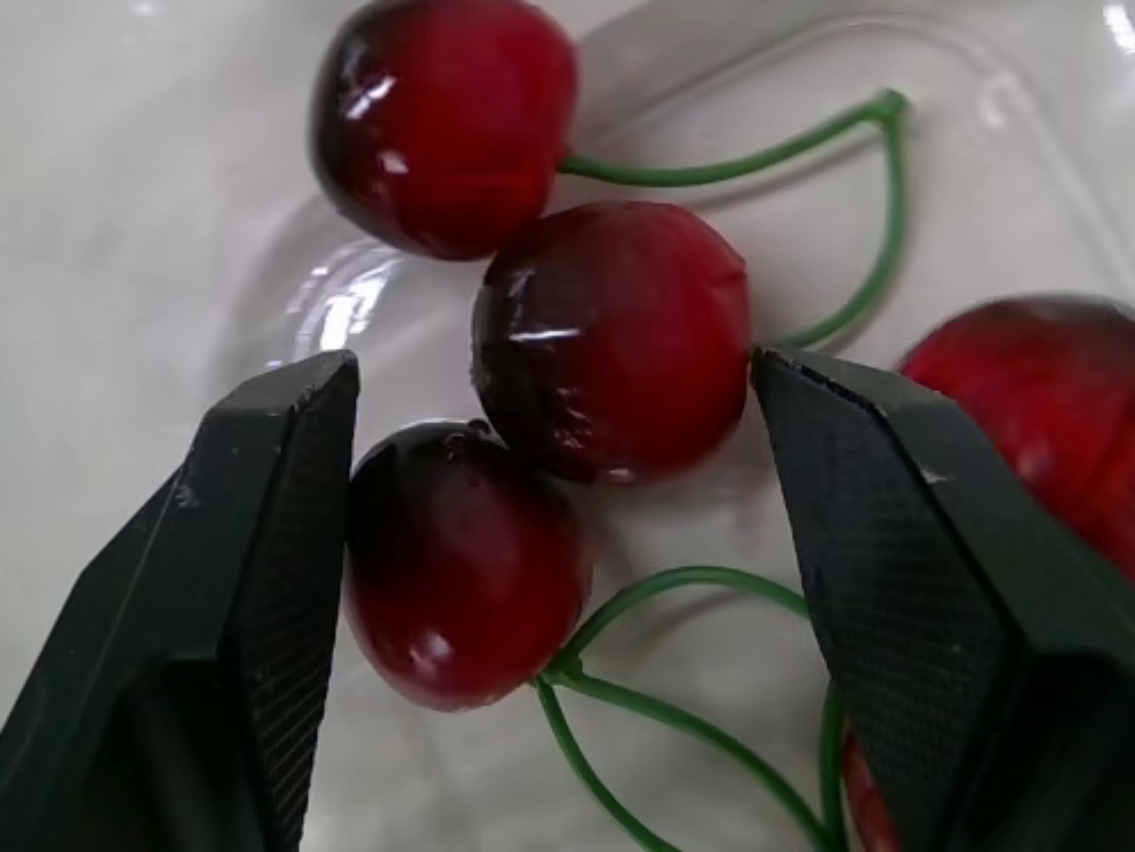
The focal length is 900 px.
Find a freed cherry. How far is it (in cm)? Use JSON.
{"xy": [469, 576], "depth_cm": 9.7}
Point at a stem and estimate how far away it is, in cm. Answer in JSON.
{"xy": [884, 108], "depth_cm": 10.9}
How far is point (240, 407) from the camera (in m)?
0.083
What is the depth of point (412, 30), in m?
0.101
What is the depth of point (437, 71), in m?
0.099
